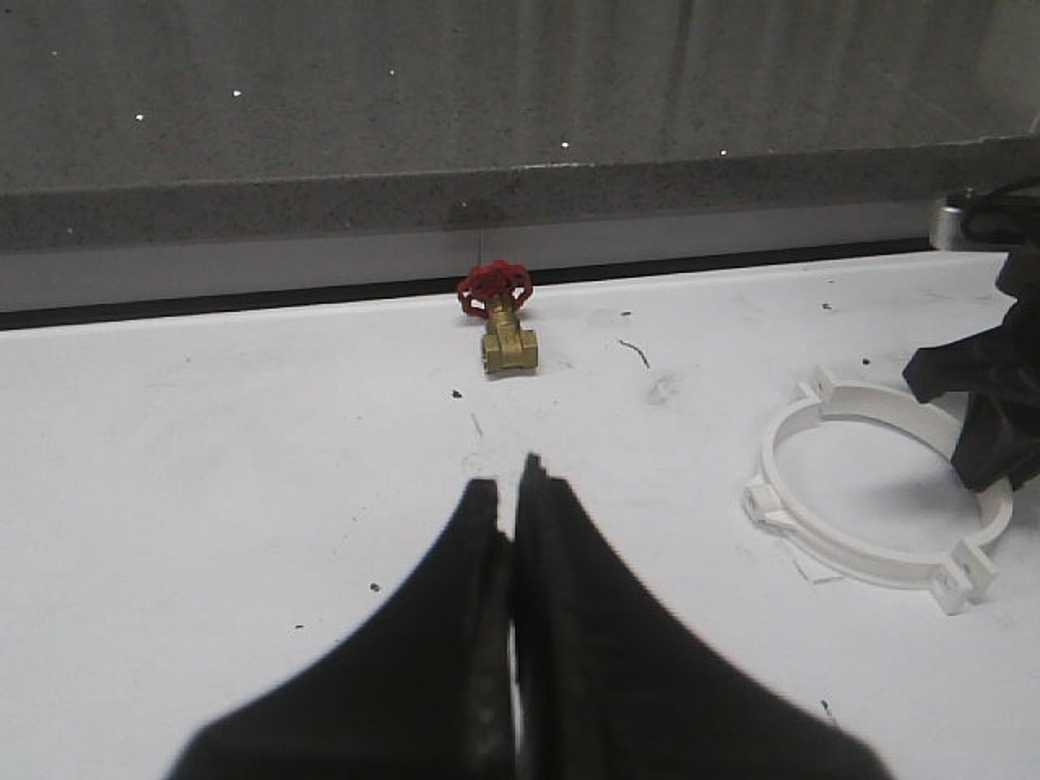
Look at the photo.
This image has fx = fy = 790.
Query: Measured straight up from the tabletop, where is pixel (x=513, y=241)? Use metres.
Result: Roughly 0.035 m
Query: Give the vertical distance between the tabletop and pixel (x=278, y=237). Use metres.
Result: Roughly 0.052 m
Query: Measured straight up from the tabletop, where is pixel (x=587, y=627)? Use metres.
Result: Roughly 0.252 m
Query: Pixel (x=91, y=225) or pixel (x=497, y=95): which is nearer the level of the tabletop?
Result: Pixel (x=91, y=225)
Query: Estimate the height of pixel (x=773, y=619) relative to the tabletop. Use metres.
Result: Roughly 0.000 m
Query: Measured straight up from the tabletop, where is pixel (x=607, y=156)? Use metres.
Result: Roughly 0.096 m
